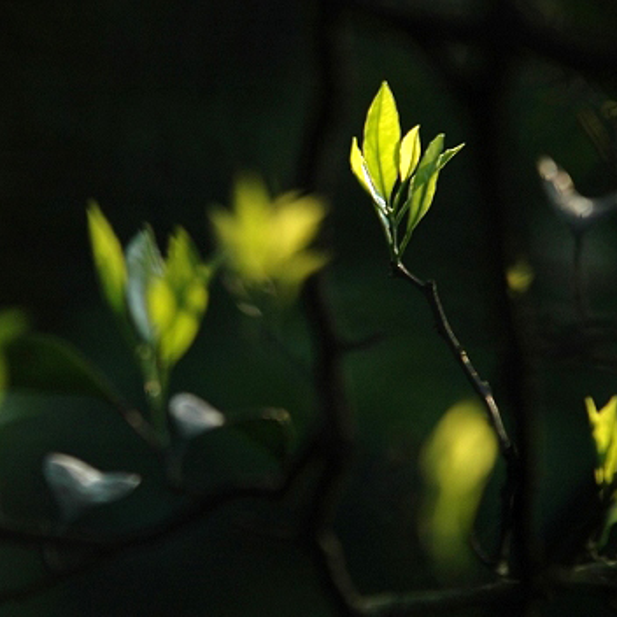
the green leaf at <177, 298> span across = 2 cm
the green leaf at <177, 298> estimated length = 4 cm
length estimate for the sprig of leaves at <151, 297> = 7 cm
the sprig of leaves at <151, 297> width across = 3 cm
